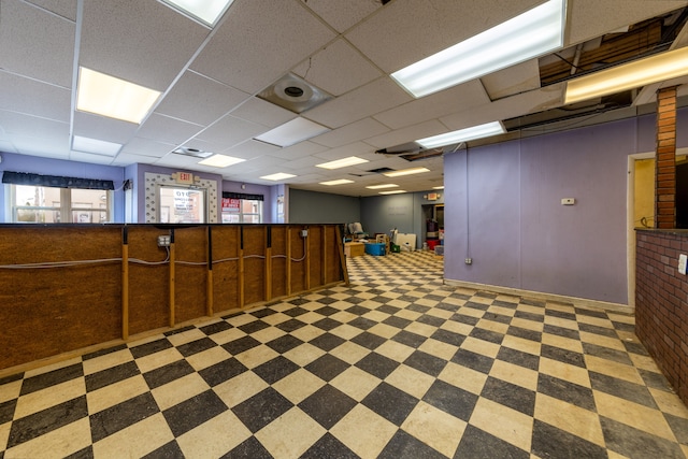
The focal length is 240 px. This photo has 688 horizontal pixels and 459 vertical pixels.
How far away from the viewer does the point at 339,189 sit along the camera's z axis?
35.9 ft

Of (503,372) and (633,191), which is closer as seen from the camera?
(503,372)

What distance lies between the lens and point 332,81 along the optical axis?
8.18ft

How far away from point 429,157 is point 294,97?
11.9 ft

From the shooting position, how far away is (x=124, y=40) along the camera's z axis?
194cm

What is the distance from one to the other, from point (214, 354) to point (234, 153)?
160 inches

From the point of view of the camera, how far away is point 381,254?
376 inches

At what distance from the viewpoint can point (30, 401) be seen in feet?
5.52

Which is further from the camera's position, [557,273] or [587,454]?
[557,273]

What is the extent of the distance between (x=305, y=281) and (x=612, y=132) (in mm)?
5270

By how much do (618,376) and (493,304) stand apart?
1.82 m

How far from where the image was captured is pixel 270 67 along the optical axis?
7.44 feet

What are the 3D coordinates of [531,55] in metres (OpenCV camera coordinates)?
(1.64, -1.52, 2.10)

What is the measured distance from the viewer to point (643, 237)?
2623mm

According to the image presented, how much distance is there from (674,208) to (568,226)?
115cm

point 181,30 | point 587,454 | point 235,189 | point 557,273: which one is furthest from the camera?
point 235,189

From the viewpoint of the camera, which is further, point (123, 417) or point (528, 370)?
point (528, 370)

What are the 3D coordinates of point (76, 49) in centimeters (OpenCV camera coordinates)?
(-228, -154, 206)

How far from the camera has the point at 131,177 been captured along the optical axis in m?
6.05

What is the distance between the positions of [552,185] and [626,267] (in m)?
1.50

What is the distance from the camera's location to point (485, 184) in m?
4.59

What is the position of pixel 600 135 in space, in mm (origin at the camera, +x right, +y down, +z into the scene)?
(3802, -1387, 3566)

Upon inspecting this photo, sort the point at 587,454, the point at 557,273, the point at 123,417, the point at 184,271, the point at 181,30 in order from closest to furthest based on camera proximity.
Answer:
the point at 587,454 → the point at 123,417 → the point at 181,30 → the point at 184,271 → the point at 557,273
